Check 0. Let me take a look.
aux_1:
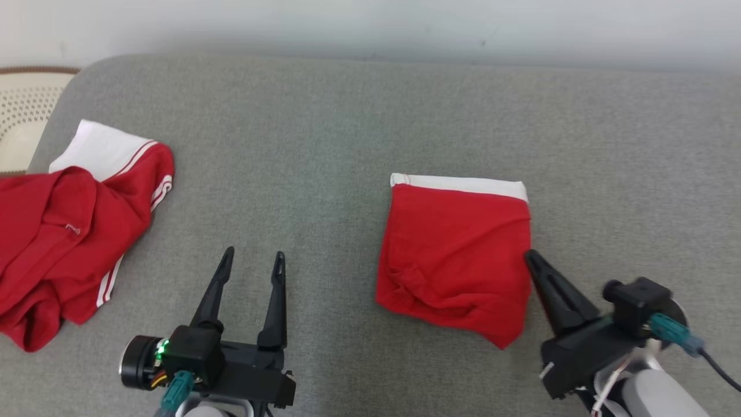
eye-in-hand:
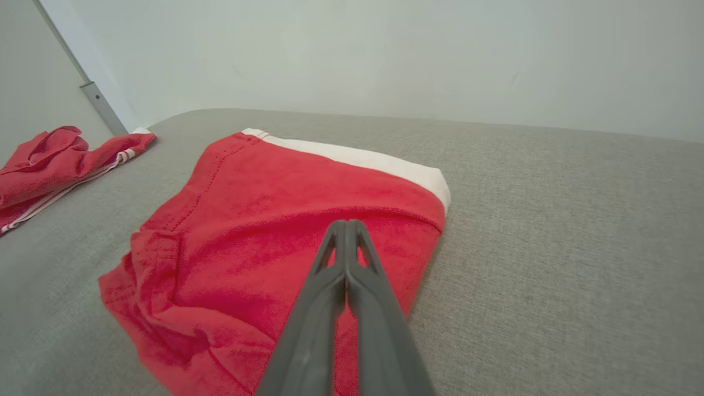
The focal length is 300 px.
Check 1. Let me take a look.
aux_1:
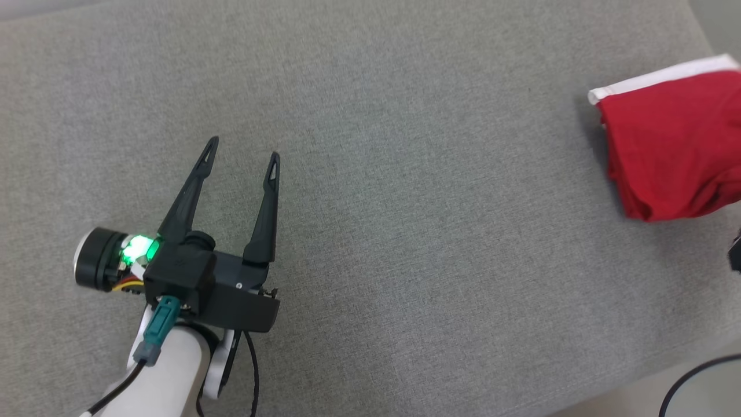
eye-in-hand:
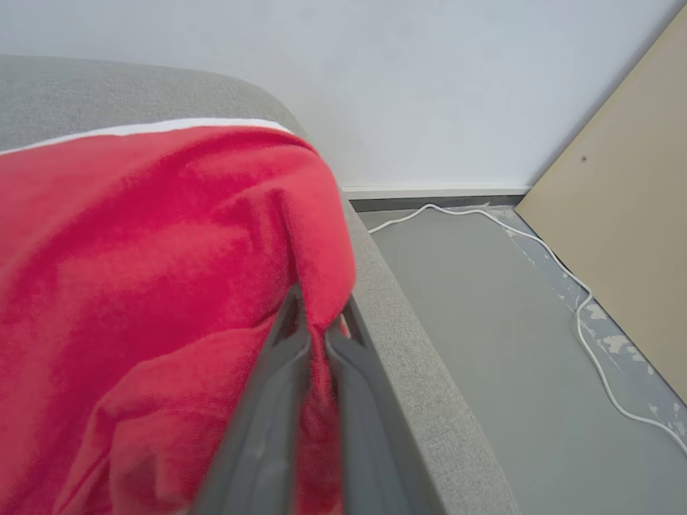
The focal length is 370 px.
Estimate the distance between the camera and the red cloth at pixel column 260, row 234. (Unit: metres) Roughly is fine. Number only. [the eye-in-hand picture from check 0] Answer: 0.15
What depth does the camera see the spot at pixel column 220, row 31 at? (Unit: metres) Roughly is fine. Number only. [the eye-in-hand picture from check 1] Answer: 0.46
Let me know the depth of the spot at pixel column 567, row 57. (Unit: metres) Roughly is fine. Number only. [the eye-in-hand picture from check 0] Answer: 0.37
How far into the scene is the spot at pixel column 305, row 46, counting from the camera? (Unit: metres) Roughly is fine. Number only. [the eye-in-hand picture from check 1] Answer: 0.51
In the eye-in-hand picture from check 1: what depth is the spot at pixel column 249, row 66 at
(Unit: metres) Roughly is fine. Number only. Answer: 0.50
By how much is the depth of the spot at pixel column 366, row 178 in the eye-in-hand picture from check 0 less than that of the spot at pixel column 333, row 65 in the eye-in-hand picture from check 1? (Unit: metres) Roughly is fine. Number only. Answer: 0.36
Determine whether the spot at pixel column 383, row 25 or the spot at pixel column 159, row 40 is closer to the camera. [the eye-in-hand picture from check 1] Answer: spot at pixel column 159, row 40
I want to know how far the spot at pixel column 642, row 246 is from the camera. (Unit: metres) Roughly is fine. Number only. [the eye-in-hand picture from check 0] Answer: 0.16
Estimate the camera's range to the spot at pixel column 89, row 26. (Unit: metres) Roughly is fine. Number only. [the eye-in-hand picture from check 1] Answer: 0.39
